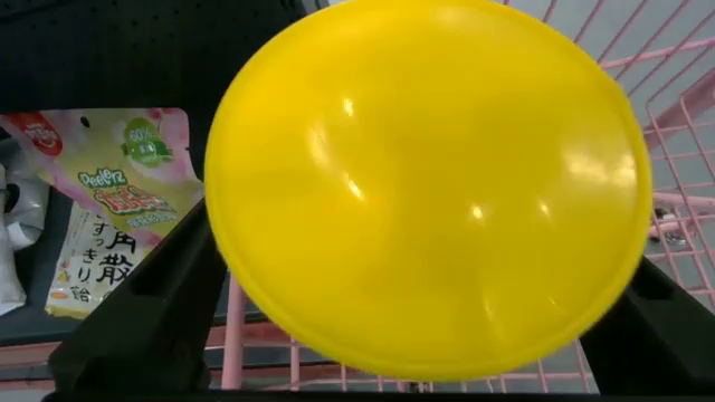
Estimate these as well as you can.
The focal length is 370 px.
Q: please estimate depth for the spot at pixel (76, 223)
Reply in plain English.
A: It's about 17.3 inches away.
Q: What's the distance from my viewpoint to the spot at pixel (133, 192)? Reply in plain English.
A: Close to 11.3 inches.
Q: How much more remote from the camera is the spot at pixel (57, 317) than the spot at pixel (239, 236)? Reply in plain English.
A: The spot at pixel (57, 317) sits 14.6 inches further back.
